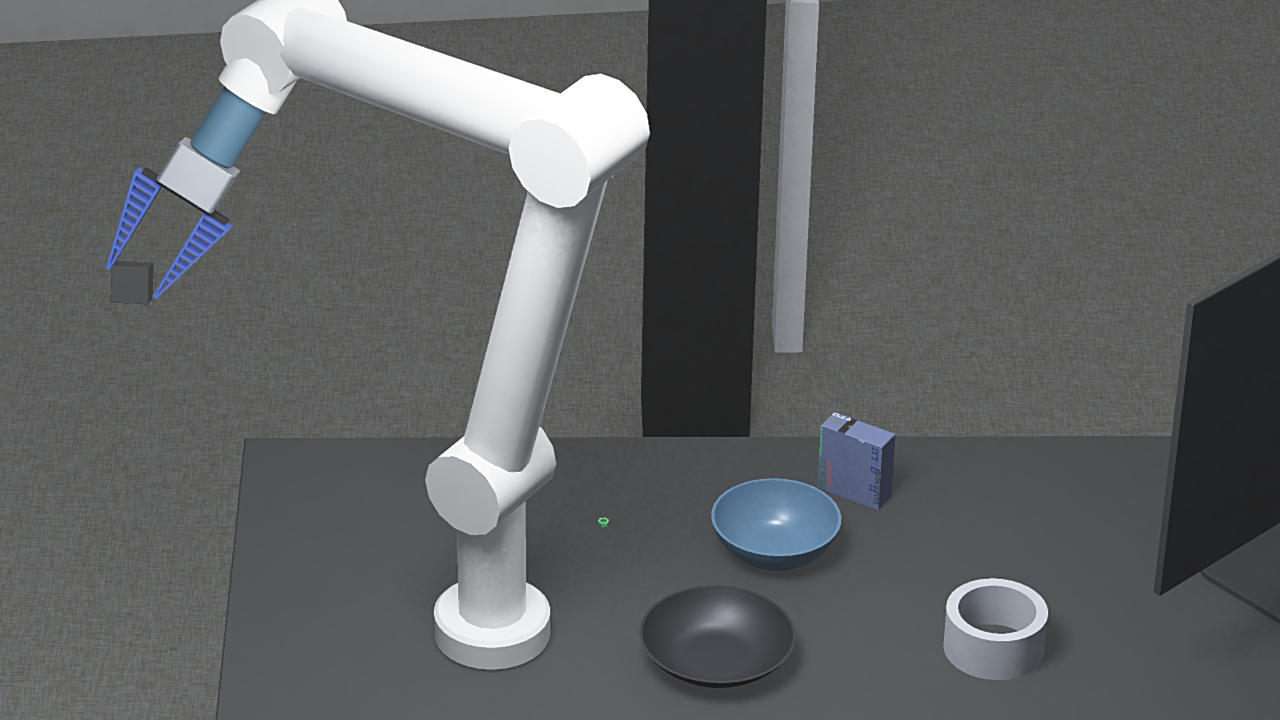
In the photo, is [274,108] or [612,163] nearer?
[612,163]

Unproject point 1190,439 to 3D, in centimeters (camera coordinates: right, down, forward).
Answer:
(51.2, 7.4, 353.5)

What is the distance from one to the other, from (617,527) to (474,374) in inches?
63.79

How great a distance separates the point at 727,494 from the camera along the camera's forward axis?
151.38 inches

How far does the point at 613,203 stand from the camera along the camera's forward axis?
5.86 meters

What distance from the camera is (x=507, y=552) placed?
142.63 inches

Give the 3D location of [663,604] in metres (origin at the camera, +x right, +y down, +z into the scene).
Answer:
(0.023, 0.239, 3.714)

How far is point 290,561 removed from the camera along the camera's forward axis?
381.1cm

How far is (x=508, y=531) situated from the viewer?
11.842 feet

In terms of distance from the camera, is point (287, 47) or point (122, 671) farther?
point (122, 671)

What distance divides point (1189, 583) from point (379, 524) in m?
0.82

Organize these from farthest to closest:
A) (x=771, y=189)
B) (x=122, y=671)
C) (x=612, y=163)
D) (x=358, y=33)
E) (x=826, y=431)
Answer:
(x=771, y=189) → (x=122, y=671) → (x=826, y=431) → (x=358, y=33) → (x=612, y=163)

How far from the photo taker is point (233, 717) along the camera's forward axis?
360.8 cm

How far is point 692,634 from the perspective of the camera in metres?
3.72

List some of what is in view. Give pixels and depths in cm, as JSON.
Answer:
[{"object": "bowl", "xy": [776, 523], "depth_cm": 386.4}, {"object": "cube", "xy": [132, 282], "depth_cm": 375.4}]

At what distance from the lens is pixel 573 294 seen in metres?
3.44

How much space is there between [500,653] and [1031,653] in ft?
1.68

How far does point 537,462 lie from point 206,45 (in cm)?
278.8
